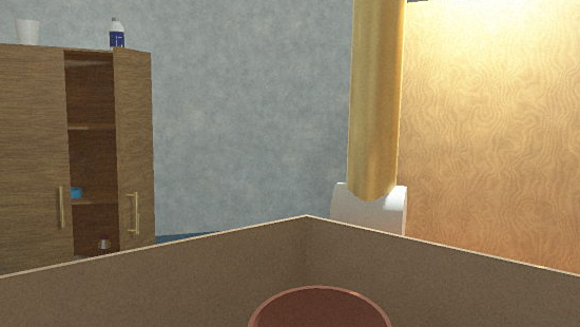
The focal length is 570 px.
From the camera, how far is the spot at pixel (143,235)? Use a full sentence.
The z-distance from the camera to the spot at pixel (143,235) is 198.0 cm.
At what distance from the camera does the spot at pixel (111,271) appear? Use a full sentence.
The image puts the spot at pixel (111,271) at a depth of 37.3 cm.
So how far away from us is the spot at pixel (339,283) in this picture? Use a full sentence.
The range from the camera to the spot at pixel (339,283) is 47.9 cm.
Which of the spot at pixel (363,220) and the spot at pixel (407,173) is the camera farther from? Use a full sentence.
Of the pair the spot at pixel (363,220) and the spot at pixel (407,173), the one farther out is the spot at pixel (407,173).
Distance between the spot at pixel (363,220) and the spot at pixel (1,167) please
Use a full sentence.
The 3D distance between the spot at pixel (363,220) and the spot at pixel (1,167) comes to 151.2 cm.
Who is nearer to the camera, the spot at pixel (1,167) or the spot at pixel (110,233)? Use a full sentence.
The spot at pixel (1,167) and the spot at pixel (110,233) differ in depth, and the closer of them is the spot at pixel (1,167).
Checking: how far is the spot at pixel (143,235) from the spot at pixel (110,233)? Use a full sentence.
The distance from the spot at pixel (143,235) to the spot at pixel (110,233) is 32.7 cm.
